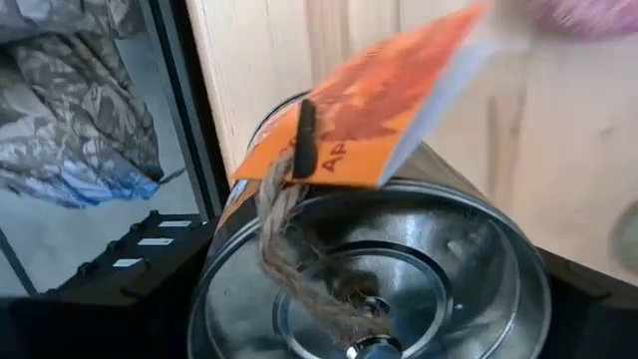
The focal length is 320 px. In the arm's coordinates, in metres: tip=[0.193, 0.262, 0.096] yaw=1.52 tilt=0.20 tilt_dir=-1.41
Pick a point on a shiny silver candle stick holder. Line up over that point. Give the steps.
Shiny silver candle stick holder: pixel (371, 274)
Where the gripper would land: (348, 233)
Gap right in the picture ≈ 0.009 m
Gap up in the picture ≈ 0.008 m, after correcting for the viewing angle (in raw pixels, the point is below the landing spot)
Picture right, in the arm's axes = (cos(yaw), sin(yaw)) = (cos(1.52), sin(1.52)) = (0.051, 0.999)
Picture up, in the arm's axes = (-sin(yaw), cos(yaw)) = (-0.999, 0.051)
Move = gap right × picture right + gap up × picture up = 0.009 × (0.051, 0.999) + 0.008 × (-0.999, 0.051) = (-0.008, 0.009) m
New position = tip + move = (0.193, 0.262) + (-0.008, 0.009) = (0.185, 0.271) m
Distance to move = √((-0.008)² + 0.009²) = 0.012 m
Lined up before moving (within 0.02 m)? 0.012 < 0.02, so yes
